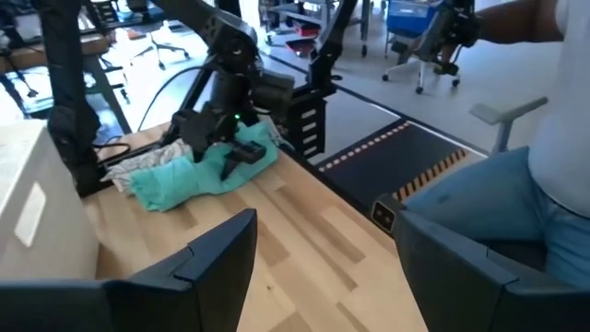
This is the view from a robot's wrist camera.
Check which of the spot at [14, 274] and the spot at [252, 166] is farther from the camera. That's the spot at [252, 166].
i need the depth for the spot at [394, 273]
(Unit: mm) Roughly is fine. That's 428 mm.
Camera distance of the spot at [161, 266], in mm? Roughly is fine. Approximately 64 mm.
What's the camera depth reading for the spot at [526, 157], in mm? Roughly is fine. That's 775 mm.
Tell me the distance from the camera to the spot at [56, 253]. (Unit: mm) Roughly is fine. Estimated at 343 mm.
